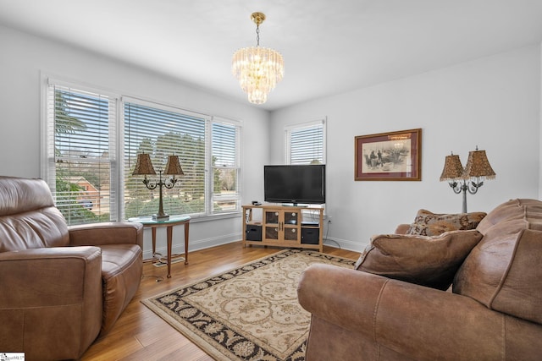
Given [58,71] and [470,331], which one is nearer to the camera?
[470,331]

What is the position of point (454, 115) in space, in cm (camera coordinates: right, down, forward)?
(224, -80, 323)

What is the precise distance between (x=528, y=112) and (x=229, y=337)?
361 centimetres

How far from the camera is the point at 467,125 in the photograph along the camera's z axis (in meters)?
3.14

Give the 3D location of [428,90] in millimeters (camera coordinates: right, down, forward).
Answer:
(2024, -1156, 3408)

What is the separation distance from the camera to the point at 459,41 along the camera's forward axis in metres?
2.67

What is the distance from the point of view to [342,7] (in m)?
2.15

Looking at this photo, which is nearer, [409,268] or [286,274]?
[409,268]

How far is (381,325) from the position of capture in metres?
0.93

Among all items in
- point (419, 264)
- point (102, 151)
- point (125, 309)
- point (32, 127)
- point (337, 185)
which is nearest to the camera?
point (419, 264)

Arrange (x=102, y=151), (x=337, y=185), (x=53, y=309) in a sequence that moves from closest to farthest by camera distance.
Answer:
1. (x=53, y=309)
2. (x=102, y=151)
3. (x=337, y=185)

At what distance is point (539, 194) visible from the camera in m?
2.64

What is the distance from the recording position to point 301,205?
14.8 ft

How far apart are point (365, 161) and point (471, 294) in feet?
10.6

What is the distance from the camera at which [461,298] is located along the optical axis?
2.91 ft

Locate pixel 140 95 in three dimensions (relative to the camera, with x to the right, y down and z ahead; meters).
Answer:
(-1.68, -1.10, 3.40)

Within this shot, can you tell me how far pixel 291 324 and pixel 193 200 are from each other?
8.40ft

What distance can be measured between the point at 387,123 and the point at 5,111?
4344 millimetres

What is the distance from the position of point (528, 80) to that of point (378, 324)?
334 cm

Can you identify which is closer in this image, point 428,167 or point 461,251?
point 461,251

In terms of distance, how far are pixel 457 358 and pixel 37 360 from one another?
205cm

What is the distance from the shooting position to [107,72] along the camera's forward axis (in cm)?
311

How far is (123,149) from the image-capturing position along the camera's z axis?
3.24 meters
